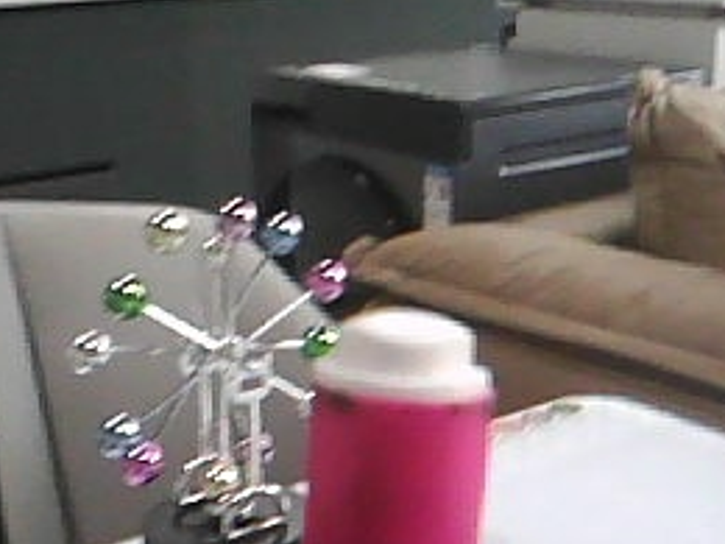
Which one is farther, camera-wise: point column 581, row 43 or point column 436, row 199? Point column 581, row 43.
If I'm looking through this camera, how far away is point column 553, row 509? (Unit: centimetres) 85cm.
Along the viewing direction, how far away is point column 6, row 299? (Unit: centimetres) 100cm.
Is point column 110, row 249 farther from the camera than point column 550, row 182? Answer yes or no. No.
